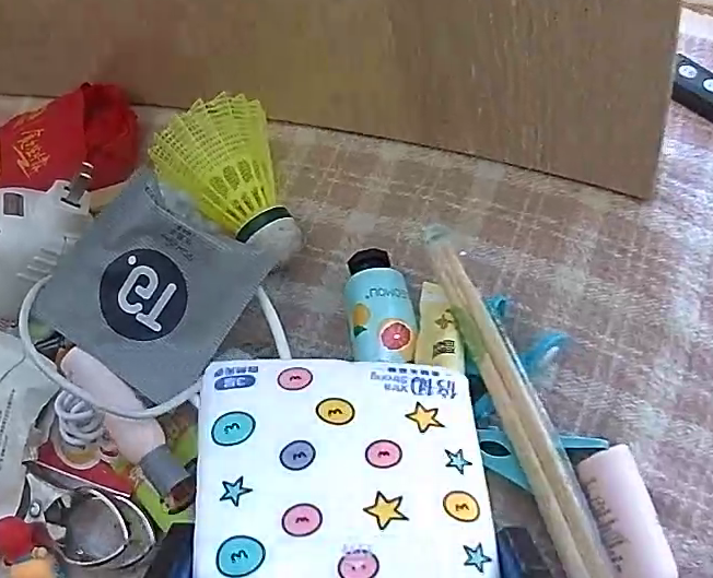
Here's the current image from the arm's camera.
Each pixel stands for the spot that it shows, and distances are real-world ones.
The direct distance between the spot at pixel [416, 222] and the spot at pixel [433, 113] works out to 49 millimeters.
Measured from the camera, the farther of the spot at pixel [481, 370] and the spot at pixel [433, 113] is the spot at pixel [433, 113].
The camera's distance to the spot at pixel [416, 222] comes out to 290 millimeters.
Seen from the camera, the spot at pixel [41, 34] lies at a depth of 364 millimeters.
The depth of the spot at pixel [431, 155] is 304 millimeters.
The spot at pixel [518, 376] is at a depth of 227 millimeters.
The scene depth at the spot at pixel [460, 348] is 239 millimeters.
The Euclidean distance from the spot at pixel [481, 370] to the spot at pixel [518, 376] measures 14 millimeters.
